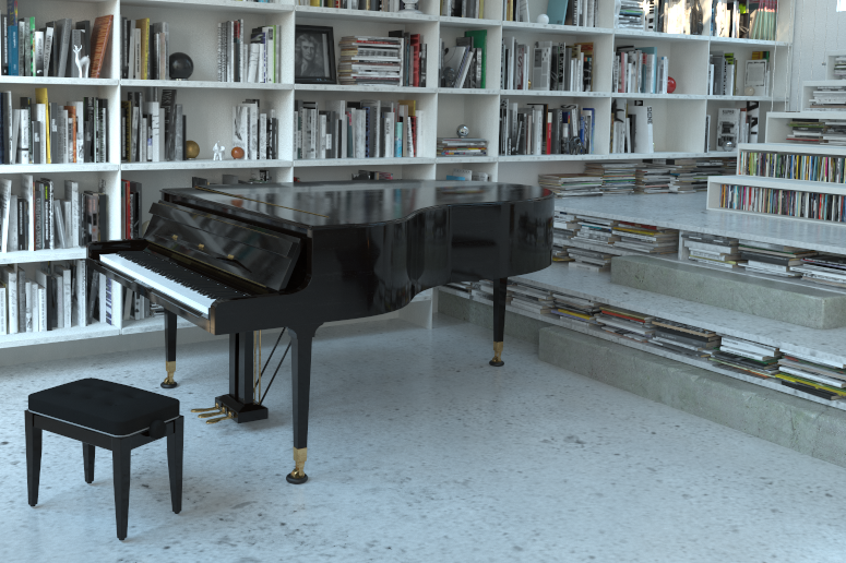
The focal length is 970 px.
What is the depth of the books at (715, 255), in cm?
451.1
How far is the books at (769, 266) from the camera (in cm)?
425.5
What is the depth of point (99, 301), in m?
4.39
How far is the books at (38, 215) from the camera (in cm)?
423.8
